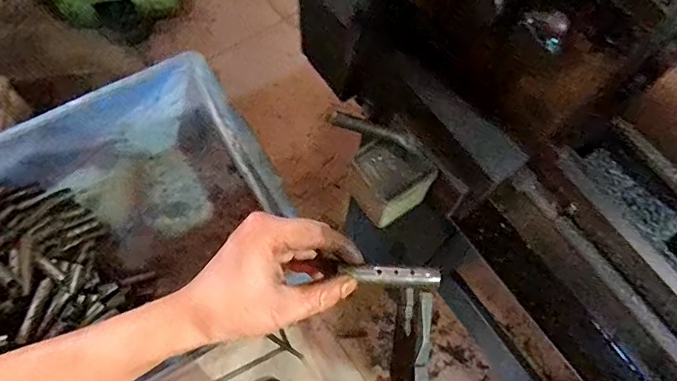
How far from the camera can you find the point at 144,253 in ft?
2.382

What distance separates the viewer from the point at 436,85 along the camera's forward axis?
1.892 ft

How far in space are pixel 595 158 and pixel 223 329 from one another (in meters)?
0.476

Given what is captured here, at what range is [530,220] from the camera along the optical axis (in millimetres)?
676

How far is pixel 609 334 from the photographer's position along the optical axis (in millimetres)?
637

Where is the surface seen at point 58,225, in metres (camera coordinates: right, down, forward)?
(-0.401, 0.050, 0.690)

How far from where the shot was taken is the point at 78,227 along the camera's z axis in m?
0.707

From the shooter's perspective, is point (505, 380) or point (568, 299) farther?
point (505, 380)

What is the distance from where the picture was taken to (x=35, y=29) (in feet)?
5.201

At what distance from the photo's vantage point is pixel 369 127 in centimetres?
54.5

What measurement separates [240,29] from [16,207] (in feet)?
4.567

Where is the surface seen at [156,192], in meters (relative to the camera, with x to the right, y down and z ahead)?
(-0.289, 0.003, 0.766)

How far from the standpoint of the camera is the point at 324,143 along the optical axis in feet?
5.004

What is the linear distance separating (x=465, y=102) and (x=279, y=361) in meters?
0.946

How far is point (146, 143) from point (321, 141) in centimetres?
81.7

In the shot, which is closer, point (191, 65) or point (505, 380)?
point (191, 65)

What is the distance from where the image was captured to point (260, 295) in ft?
0.977

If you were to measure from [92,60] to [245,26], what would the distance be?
57.3 centimetres

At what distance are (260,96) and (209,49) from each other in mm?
327

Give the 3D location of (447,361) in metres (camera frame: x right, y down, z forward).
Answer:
(0.300, 0.471, 1.326)

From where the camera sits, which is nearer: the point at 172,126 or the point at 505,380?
the point at 172,126

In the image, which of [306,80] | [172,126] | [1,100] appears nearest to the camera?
[172,126]

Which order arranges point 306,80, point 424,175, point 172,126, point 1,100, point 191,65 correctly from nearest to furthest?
point 424,175 → point 191,65 → point 172,126 → point 1,100 → point 306,80
